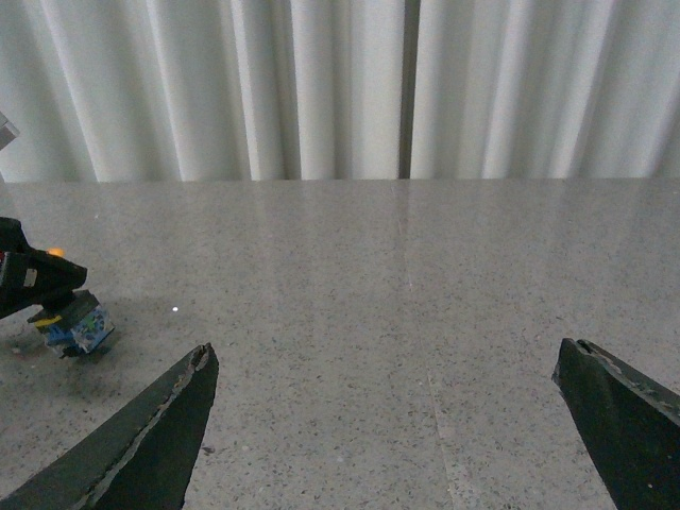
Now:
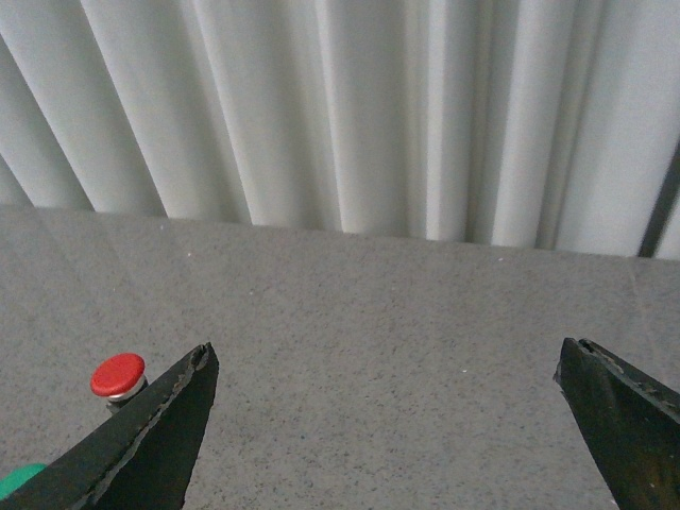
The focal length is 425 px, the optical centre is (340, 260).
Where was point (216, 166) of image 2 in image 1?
[56, 130]
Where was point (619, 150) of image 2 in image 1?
[372, 97]
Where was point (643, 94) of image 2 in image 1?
[377, 57]
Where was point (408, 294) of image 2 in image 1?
[233, 205]
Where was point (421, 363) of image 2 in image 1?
[240, 236]
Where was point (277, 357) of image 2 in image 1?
[121, 245]
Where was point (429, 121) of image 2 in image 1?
[241, 78]
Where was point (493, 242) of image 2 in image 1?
[303, 179]
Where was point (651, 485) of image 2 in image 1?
on the gripper
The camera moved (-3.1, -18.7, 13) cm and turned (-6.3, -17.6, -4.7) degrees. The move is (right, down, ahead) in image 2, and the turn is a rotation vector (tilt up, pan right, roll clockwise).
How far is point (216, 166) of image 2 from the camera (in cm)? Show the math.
Same point in image 1: (56, 130)
Lens distortion: small
Without the rotation = (56, 130) rotated by (6.3, 17.6, 4.7) degrees = (221, 82)
Shift in y = 82 - 166 = -84 px
Pixels from centre = 82 - 260 = -178 px
Depth = (focal length * move down - pixels from centre * move ahead) / shift = (425 * (-18.7) - (-178) * 13) / (-84) = (-7947.5 - (-2314)) / (-84) = -5633.5 / (-84) = 67.1 cm
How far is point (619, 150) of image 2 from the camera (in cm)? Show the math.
Same point in image 1: (372, 97)
Lens distortion: small
Without the rotation = (372, 97) rotated by (6.3, 17.6, 4.7) degrees = (534, 34)
Shift in y = 34 - 150 = -116 px
Pixels from centre = 34 - 260 = -226 px
Depth = (focal length * move down - pixels from centre * move ahead) / shift = (425 * (-18.7) - (-226) * 13) / (-116) = (-7947.5 - (-2938)) / (-116) = -5009.5 / (-116) = 43.2 cm
